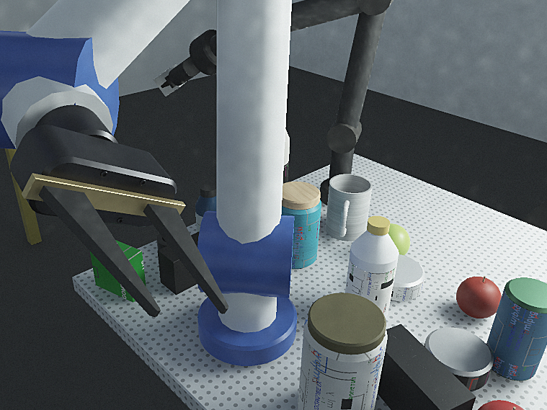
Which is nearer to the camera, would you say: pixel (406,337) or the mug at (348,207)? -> pixel (406,337)
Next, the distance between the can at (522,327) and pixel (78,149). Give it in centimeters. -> 54.4
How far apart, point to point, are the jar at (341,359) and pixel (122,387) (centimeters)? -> 135.4
